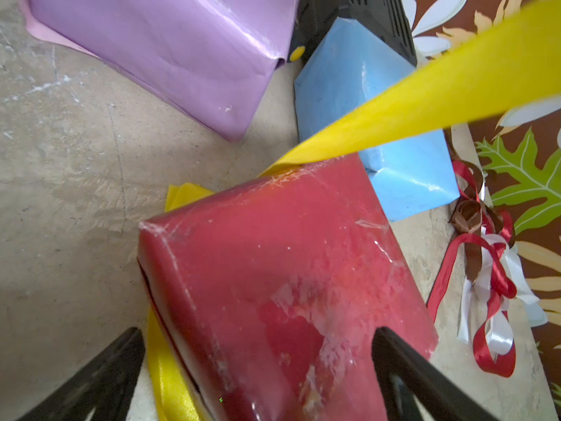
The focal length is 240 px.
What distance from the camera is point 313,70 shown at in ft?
0.705

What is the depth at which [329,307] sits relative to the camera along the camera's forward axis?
104mm

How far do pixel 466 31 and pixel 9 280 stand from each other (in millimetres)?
816

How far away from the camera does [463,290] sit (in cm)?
37.1

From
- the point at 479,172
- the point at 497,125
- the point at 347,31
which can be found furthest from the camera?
the point at 497,125

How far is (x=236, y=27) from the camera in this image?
11.8cm

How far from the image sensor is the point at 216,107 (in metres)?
0.160

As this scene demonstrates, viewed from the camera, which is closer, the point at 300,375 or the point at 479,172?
the point at 300,375

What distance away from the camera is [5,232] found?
10.4cm

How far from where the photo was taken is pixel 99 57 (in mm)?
144

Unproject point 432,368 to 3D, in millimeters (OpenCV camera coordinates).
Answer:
(46, 45, 76)

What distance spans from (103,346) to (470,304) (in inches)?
17.95

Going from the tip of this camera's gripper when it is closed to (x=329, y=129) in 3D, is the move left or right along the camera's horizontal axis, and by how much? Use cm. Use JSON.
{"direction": "right", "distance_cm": 2.5}

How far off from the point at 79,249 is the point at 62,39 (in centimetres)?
12.6

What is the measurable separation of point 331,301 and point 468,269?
395 mm

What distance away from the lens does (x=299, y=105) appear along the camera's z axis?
0.762 feet

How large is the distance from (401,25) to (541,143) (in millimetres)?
496

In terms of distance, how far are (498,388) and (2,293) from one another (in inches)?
21.53

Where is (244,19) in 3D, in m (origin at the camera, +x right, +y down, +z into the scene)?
(-0.019, -0.092, 0.119)

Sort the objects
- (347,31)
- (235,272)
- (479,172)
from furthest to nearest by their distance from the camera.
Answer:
(479,172) > (347,31) > (235,272)

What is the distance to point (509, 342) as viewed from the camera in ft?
1.123

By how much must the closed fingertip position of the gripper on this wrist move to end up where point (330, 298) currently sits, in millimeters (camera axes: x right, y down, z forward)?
(29, -14, 10)

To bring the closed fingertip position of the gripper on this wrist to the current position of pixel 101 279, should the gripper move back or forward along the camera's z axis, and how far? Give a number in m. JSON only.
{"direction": "forward", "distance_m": 0.027}

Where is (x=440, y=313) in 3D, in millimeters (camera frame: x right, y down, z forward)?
(201, 123, 319)

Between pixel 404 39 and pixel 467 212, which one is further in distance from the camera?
pixel 467 212

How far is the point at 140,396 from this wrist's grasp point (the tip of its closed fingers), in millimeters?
85

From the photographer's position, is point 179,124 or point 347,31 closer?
point 179,124
